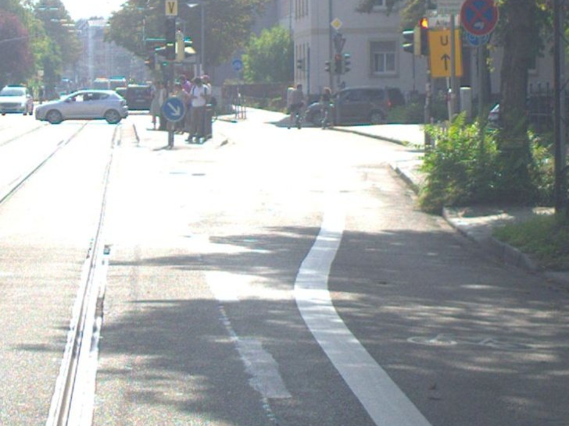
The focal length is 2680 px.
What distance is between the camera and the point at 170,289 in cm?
2042

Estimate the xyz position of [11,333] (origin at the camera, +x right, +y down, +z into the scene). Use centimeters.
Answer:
(-168, 74, 1648)

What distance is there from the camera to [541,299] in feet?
68.4

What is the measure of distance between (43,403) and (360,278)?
30.0ft

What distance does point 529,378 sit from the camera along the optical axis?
14.7 metres

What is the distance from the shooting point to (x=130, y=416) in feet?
40.6

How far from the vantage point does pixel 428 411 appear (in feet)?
42.1

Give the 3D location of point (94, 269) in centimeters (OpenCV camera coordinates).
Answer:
(-158, 47, 2229)

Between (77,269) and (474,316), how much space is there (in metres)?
4.46

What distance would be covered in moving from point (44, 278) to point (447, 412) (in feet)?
28.3

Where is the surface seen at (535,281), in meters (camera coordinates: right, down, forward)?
(2.11, 0.57, 22.69)

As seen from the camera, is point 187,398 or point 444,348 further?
point 444,348

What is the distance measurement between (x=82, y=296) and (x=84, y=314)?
4.67 ft

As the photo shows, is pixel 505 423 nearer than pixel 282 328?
Yes

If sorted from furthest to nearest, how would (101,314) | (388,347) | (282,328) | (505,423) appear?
(101,314)
(282,328)
(388,347)
(505,423)

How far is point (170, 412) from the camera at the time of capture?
12.6 metres

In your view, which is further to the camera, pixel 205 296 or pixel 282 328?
pixel 205 296

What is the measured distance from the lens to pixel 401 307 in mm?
19367

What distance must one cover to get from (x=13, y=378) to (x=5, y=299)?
532 cm

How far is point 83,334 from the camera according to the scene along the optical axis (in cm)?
1654

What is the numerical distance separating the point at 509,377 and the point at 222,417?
2.79m

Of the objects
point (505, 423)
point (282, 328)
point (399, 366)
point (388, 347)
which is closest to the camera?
point (505, 423)

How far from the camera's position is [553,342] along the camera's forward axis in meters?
17.1
